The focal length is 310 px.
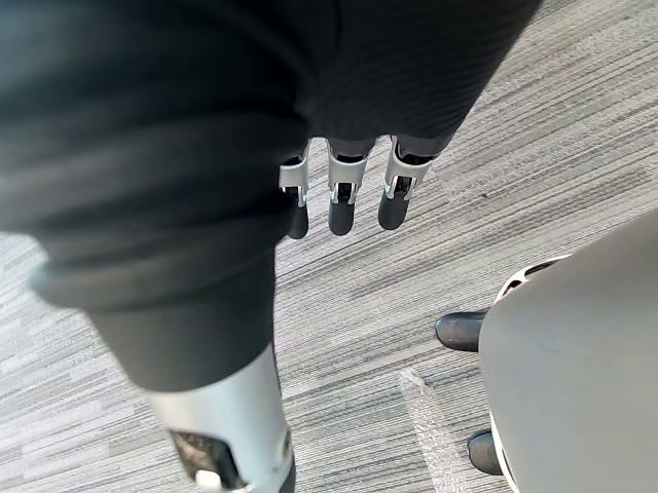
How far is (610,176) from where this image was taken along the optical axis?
1.658ft

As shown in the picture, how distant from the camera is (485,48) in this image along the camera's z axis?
6.4cm

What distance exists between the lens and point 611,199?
50.0cm

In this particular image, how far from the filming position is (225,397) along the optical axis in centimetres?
6.6

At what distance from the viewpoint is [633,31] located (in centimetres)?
52.4

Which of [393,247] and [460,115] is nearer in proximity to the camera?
[460,115]

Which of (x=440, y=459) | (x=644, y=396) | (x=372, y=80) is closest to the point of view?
(x=372, y=80)

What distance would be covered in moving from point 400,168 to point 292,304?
0.55 meters

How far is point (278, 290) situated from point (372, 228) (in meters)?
0.24

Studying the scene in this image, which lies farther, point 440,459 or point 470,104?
point 440,459

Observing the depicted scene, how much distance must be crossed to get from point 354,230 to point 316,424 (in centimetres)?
39.4

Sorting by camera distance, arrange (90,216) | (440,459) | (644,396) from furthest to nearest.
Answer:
1. (440,459)
2. (644,396)
3. (90,216)

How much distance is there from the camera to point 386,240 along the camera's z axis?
0.61 metres

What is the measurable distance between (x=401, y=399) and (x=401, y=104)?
584 mm

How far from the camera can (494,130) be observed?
0.57 meters

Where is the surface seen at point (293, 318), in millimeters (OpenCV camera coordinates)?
(-60, 125, 658)

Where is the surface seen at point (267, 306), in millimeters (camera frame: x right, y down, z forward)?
(-12, 11, 71)

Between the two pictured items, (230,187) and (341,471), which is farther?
(341,471)

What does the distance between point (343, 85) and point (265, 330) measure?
0.06 metres

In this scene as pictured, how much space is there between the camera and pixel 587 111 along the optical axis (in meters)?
0.53

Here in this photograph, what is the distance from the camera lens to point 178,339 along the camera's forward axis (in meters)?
0.06

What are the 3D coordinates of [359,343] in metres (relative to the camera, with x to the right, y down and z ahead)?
(0.073, 0.163, 0.605)

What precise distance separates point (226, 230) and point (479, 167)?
626 mm
